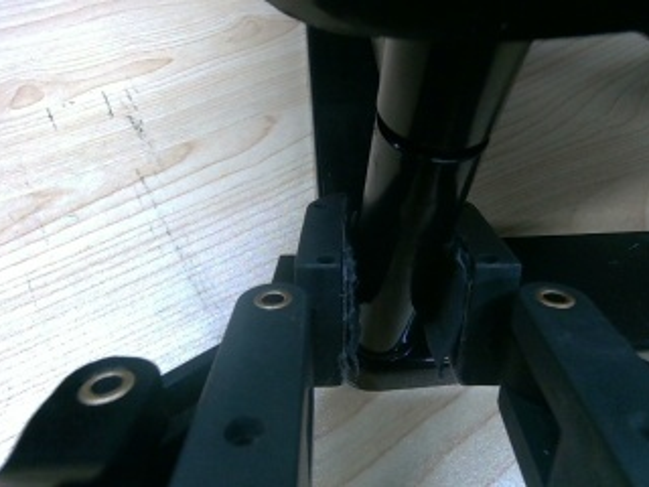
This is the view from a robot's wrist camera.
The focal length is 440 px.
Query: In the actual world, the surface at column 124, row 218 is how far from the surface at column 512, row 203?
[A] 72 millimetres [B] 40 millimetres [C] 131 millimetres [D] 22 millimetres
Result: C
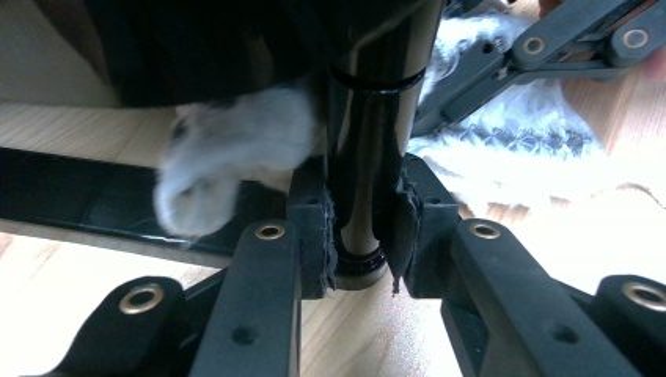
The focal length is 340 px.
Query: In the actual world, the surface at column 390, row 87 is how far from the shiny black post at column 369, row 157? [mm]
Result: 17 millimetres
